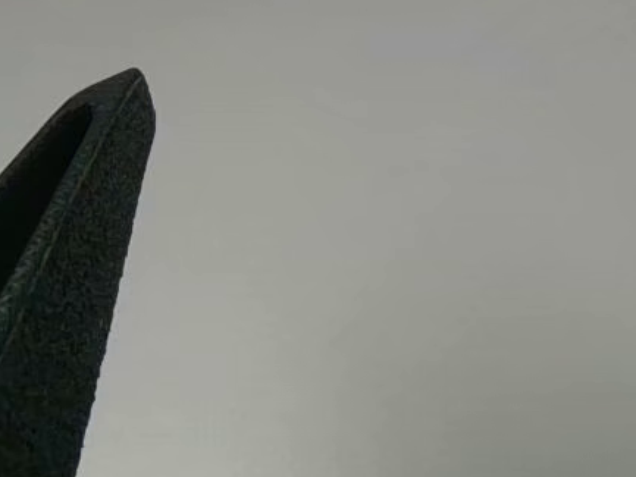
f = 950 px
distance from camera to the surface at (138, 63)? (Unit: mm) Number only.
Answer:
360
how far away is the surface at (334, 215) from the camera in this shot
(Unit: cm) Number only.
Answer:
29.6
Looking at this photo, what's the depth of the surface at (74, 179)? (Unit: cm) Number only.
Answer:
10.1
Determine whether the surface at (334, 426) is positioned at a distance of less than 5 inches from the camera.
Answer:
nope
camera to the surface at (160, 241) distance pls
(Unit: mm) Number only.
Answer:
298
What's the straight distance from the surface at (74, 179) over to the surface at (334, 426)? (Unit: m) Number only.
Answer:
0.159
